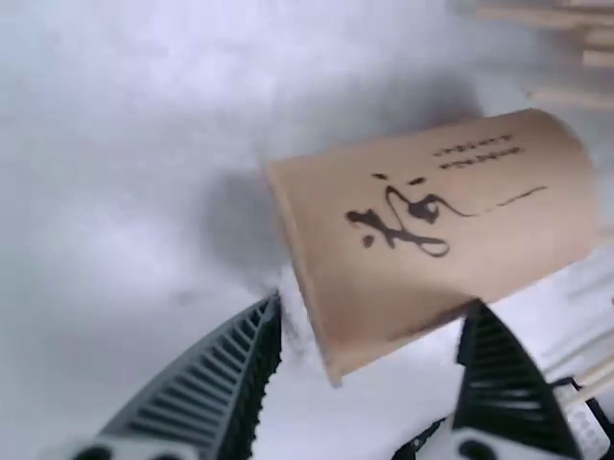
| the spot at (439,189) camera depth | 10.8 centimetres |
| the spot at (400,93) camera depth | 14.9 centimetres |
| the spot at (275,179) camera depth | 11.1 centimetres |
| the spot at (138,443) camera depth | 7.8 centimetres |
| the spot at (239,376) camera depth | 9.7 centimetres |
| the spot at (195,24) camera depth | 13.2 centimetres |
| the spot at (72,218) camera range | 15.9 centimetres |
